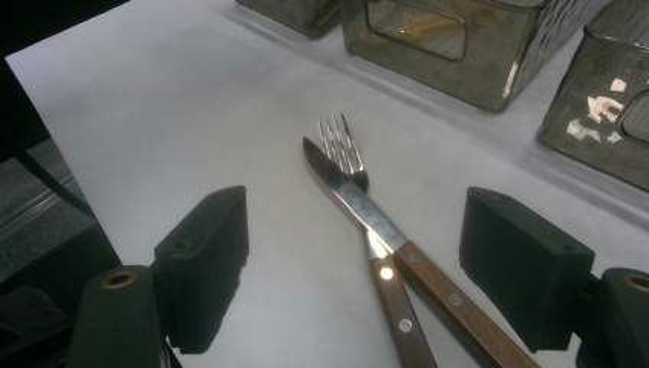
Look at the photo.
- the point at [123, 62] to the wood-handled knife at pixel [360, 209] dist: 321mm
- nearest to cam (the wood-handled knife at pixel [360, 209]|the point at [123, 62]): the wood-handled knife at pixel [360, 209]
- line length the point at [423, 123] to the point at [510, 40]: 74mm
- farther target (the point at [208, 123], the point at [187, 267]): the point at [208, 123]
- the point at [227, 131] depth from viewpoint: 269mm
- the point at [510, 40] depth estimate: 191mm
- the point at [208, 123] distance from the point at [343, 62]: 130mm
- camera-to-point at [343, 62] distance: 299mm
